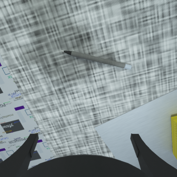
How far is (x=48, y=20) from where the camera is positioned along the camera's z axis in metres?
0.214

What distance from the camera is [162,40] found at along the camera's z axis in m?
0.229

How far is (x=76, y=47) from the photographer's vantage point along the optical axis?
0.230m

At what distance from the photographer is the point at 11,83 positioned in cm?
108.6

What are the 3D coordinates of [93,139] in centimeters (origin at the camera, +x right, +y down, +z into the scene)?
(0.9, 10.2, 30.7)

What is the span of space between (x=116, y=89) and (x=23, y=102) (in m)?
1.052

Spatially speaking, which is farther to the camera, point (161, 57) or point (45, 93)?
point (45, 93)

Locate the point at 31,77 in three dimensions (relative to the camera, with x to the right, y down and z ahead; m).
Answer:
(-0.094, -0.018, 0.249)

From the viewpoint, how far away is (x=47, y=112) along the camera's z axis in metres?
0.279

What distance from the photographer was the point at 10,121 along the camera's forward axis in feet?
4.013

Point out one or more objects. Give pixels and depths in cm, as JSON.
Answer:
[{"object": "pen", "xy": [98, 59], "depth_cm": 23.1}]

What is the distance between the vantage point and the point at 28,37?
22.3 cm

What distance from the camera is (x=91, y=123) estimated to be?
29.1cm

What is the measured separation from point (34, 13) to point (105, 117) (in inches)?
8.03

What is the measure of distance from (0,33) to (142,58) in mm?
217

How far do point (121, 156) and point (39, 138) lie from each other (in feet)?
3.718
